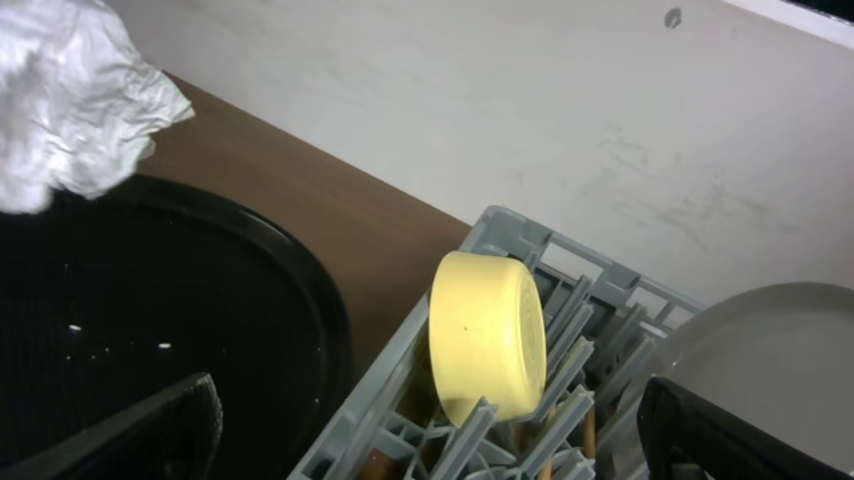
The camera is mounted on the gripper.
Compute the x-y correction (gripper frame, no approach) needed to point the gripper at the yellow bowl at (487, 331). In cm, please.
right 4 cm, down 8 cm
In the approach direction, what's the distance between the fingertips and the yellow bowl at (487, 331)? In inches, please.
5 in
